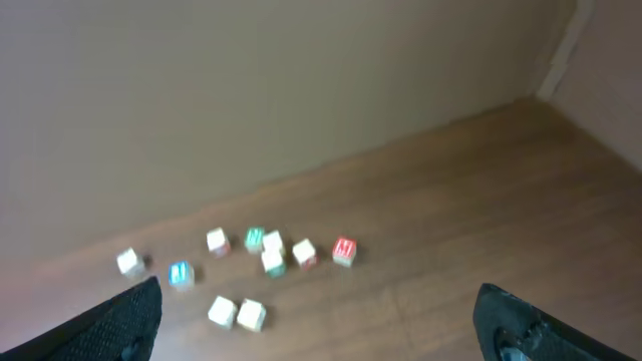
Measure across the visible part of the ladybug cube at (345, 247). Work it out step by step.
Physical size ~ 4.5 cm
Opposite edges: (340, 264), (348, 238)
Apparent size = sqrt((348 - 340)**2 + (264 - 238)**2) = 27 px
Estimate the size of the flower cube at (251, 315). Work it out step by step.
Physical size ~ 3.9 cm
Opposite edges: (239, 311), (264, 319)
Apparent size = sqrt((264 - 239)**2 + (319 - 311)**2) = 26 px
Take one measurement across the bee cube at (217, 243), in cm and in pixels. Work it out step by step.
Physical size ~ 4.7 cm
Opposite edges: (213, 231), (222, 255)
Apparent size = sqrt((222 - 213)**2 + (255 - 231)**2) = 26 px
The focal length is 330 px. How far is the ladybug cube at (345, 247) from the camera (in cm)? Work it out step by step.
Depth = focal length * physical size / apparent size = 330 * 4.5 / 27 = 55.0 cm
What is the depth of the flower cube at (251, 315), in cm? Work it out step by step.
Depth = focal length * physical size / apparent size = 330 * 3.9 / 26 = 49.5 cm
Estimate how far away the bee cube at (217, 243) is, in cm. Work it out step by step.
Depth = focal length * physical size / apparent size = 330 * 4.7 / 26 = 59.7 cm
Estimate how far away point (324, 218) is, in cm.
60.3
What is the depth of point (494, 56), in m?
0.61
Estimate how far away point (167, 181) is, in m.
0.60
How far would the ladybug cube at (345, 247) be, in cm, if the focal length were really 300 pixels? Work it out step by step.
Depth = focal length * physical size / apparent size = 300 * 4.5 / 27 = 50.0 cm
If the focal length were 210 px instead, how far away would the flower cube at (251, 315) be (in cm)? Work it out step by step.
Depth = focal length * physical size / apparent size = 210 * 3.9 / 26 = 31.5 cm
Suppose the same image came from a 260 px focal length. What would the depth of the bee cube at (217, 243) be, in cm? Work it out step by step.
Depth = focal length * physical size / apparent size = 260 * 4.7 / 26 = 47.0 cm
